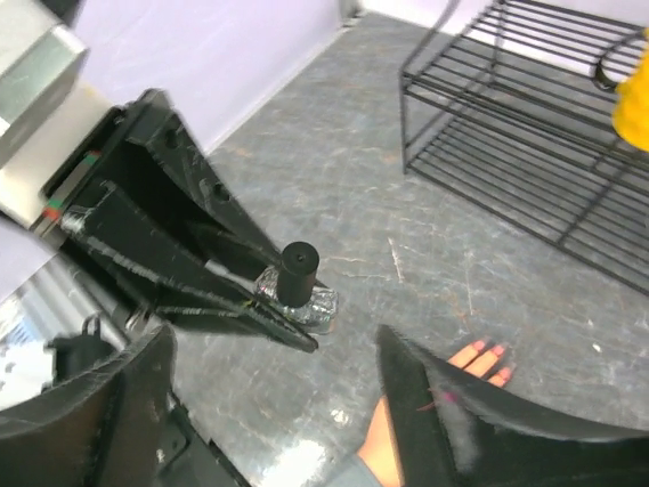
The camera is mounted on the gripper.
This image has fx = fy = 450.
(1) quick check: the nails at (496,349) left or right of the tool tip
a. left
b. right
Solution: b. right
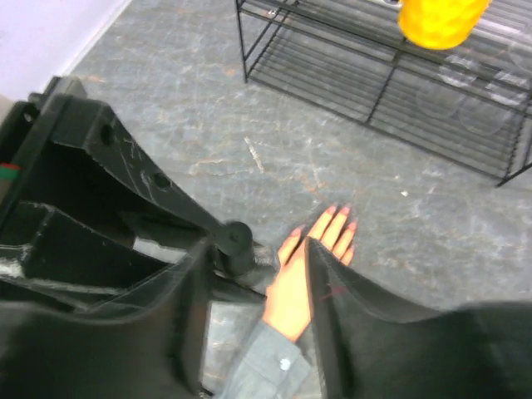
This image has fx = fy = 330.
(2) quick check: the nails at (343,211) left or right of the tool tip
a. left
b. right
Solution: b. right
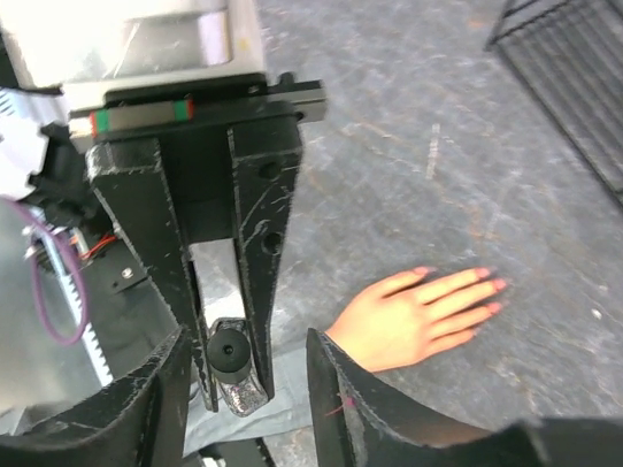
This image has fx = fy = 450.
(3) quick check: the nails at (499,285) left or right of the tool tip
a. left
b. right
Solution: b. right
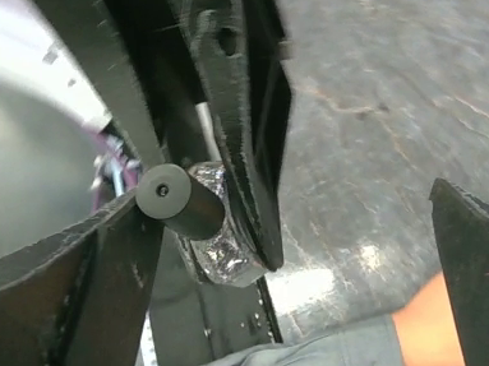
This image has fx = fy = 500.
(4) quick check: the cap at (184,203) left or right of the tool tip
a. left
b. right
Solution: a. left
